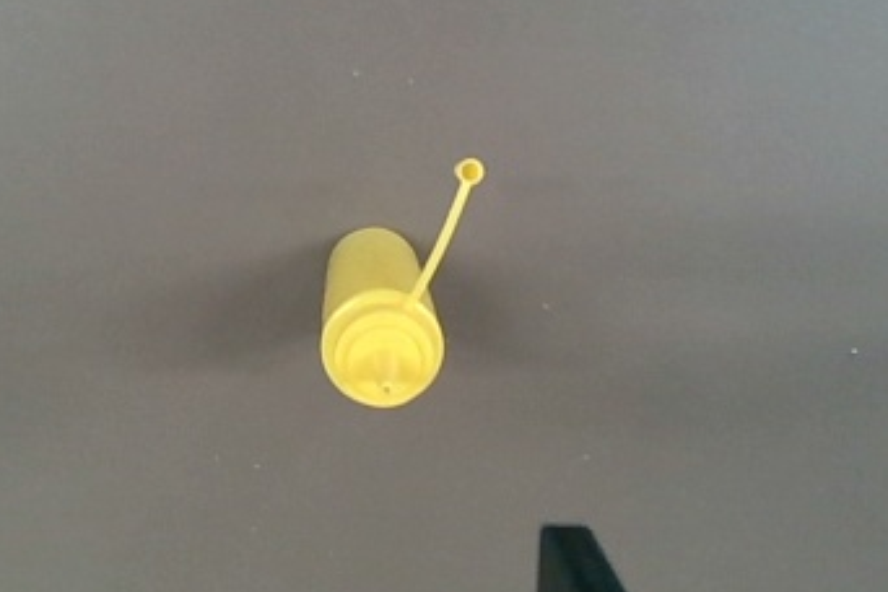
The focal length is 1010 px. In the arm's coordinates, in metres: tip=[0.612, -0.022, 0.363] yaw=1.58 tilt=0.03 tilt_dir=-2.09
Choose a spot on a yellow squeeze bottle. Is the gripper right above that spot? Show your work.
Yellow squeeze bottle: at (382, 338)
Where the gripper would land: (306, 222)
Offset right in the picture: about 0.032 m
Offset up in the picture: about -0.023 m
Picture right, in the arm's axes = (cos(yaw), sin(yaw)) = (cos(1.58), sin(1.58)) = (-0.009, 1.000)
Picture up, in the arm's axes = (-sin(yaw), cos(yaw)) = (-1.000, -0.009)
Move = offset right * picture right + offset up * picture up = 0.032 * (-0.009, 1.000) + (-0.023) * (-1.000, -0.009) = (0.023, 0.032) m
New position = tip + move = (0.612, -0.022) + (0.023, 0.032) = (0.635, 0.010) m
Length of the move = sqrt(0.023^2 + 0.032^2) = 0.039 m
Lined up (within 0.02 m)? 0.039 >= 0.02, so no
